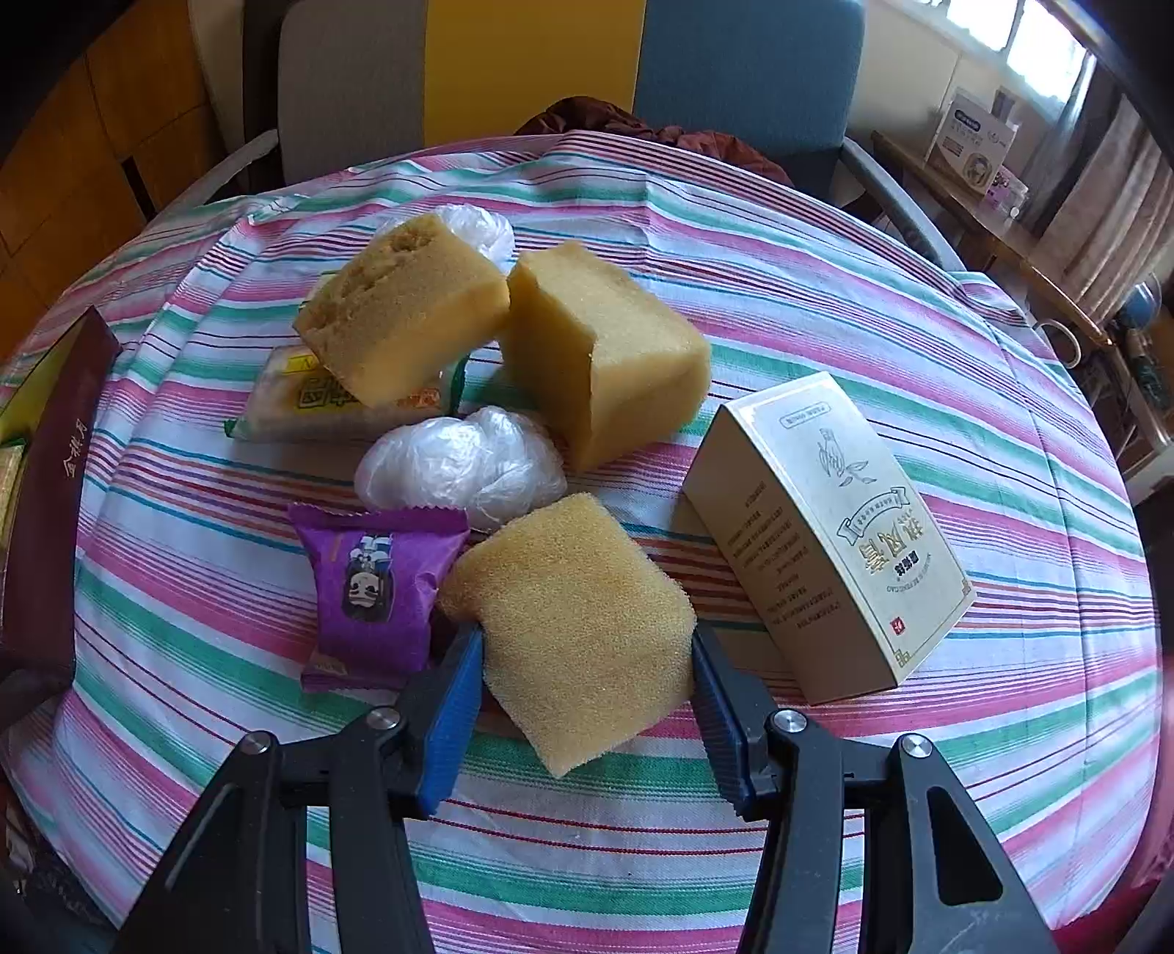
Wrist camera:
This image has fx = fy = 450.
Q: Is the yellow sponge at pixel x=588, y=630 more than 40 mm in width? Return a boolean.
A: true
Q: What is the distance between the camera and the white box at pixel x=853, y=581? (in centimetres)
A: 10.4 cm
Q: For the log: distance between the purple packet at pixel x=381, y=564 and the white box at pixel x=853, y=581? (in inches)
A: 5.0 in
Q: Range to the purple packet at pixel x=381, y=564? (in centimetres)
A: 11.2 cm
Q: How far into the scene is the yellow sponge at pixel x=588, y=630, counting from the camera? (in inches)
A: 4.3 in
